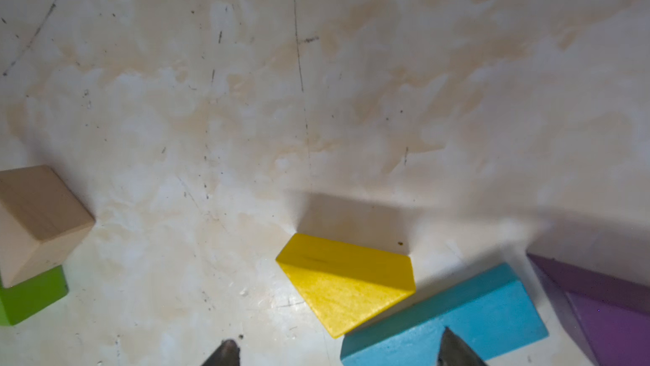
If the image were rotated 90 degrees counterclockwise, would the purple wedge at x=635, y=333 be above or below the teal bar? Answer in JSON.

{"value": "above"}

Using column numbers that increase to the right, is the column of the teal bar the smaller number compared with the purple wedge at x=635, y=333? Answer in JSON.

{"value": "yes"}

